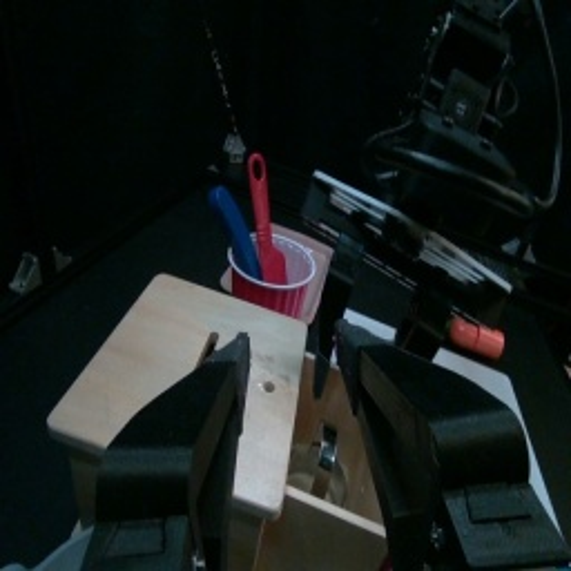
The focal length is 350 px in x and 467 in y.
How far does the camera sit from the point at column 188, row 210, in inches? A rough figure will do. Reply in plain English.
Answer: It's about 27 inches away.
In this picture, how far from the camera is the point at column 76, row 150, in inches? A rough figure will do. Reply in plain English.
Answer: About 18 inches from the camera.
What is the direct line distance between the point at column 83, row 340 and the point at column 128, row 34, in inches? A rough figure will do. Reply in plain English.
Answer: They're about 14 inches apart.
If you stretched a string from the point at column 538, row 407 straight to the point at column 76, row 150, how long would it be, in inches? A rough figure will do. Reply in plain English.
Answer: I'd say 27 inches.
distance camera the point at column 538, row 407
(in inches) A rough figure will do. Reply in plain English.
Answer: Estimated at 19 inches.
